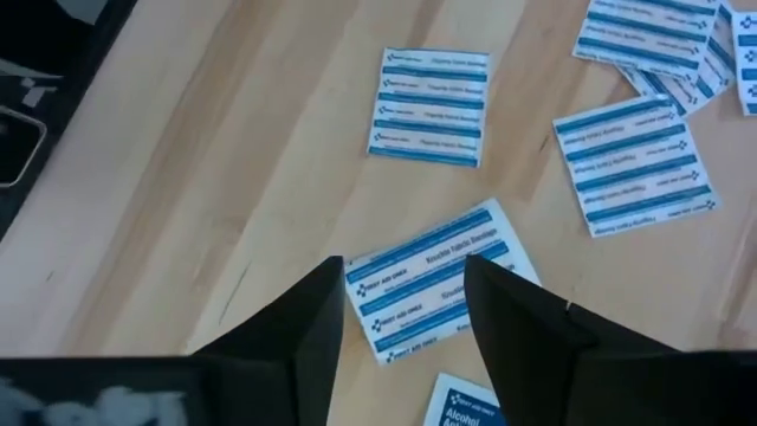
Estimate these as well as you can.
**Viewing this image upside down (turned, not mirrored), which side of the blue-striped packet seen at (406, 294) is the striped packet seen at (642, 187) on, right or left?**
left

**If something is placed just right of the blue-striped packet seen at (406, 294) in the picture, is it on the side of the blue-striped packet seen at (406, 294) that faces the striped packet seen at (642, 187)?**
yes

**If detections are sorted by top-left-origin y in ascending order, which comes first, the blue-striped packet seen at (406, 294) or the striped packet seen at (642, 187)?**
the striped packet

